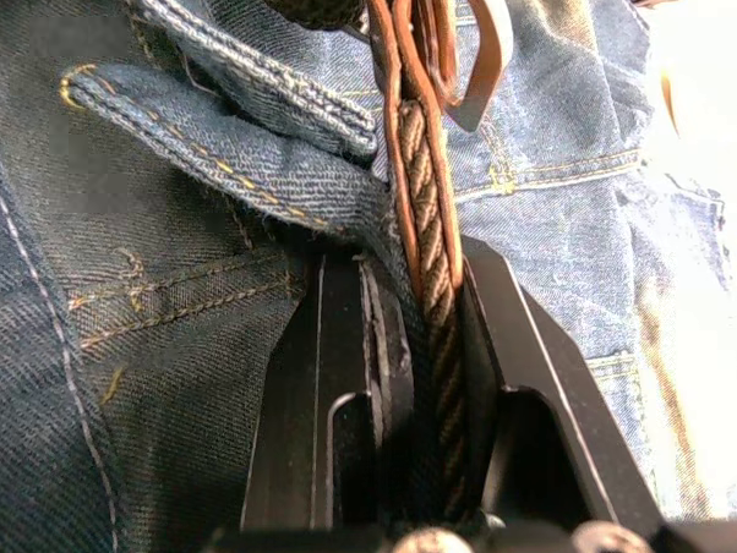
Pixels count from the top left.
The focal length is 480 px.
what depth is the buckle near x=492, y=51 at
roughly 2.9 inches
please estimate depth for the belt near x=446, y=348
roughly 2.7 inches
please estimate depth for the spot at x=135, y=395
roughly 3.3 inches
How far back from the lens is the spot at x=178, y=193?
roughly 3.9 inches
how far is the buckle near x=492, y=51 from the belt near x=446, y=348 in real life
roughly 1.8 inches
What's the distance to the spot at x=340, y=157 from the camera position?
roughly 3.2 inches
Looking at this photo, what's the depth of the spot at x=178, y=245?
roughly 3.7 inches
